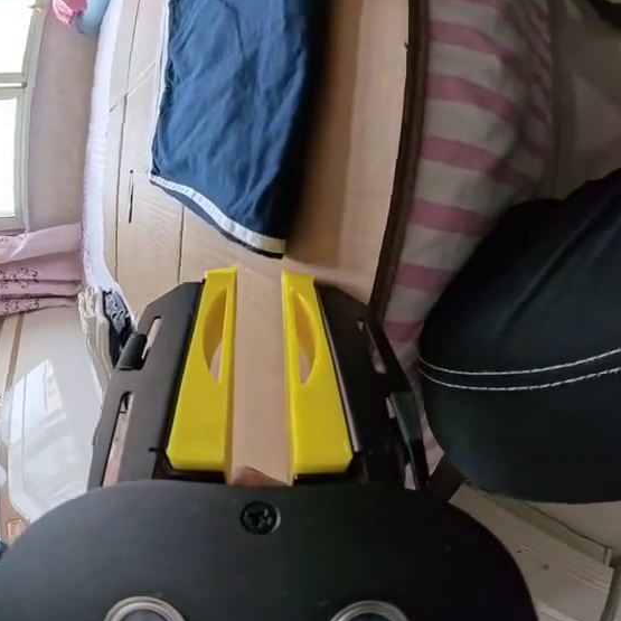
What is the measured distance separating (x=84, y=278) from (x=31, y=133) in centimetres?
124.6

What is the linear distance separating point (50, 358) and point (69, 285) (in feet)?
2.431

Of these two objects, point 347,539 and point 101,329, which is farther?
point 101,329

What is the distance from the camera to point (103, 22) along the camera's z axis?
3.905 ft

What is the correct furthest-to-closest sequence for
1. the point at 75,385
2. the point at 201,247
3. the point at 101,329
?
the point at 75,385
the point at 101,329
the point at 201,247

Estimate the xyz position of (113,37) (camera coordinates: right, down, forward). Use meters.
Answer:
(-0.892, -1.311, 0.934)

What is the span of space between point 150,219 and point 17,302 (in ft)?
7.339

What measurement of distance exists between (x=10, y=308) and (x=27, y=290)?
20.2 cm

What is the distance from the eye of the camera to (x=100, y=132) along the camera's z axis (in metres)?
1.193

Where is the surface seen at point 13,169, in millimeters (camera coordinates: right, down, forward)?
(-2272, -1062, 1548)

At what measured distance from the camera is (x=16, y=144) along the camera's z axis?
4.831 ft

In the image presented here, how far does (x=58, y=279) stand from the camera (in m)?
1.940

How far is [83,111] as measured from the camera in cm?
165.7

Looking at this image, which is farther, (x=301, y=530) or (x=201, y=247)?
(x=201, y=247)

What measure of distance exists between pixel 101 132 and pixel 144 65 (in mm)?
951

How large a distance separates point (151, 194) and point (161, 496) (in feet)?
2.032

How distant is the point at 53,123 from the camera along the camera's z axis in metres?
1.558

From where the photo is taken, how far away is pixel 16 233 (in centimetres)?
175.8

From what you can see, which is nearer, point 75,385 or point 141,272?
point 141,272

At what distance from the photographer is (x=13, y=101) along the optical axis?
137.3 centimetres

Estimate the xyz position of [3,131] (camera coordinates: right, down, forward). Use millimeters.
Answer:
(-2402, -1399, 1427)

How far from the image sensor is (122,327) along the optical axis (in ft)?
2.868

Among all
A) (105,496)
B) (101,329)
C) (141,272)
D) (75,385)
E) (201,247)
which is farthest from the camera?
(75,385)
